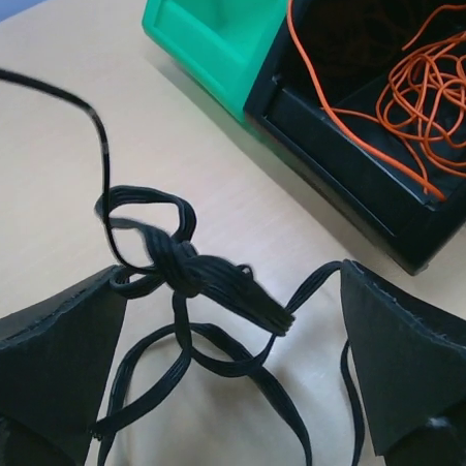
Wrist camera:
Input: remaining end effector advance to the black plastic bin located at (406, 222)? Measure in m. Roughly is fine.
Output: That'd be 0.02 meters.
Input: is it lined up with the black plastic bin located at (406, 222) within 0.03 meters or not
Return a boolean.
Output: False
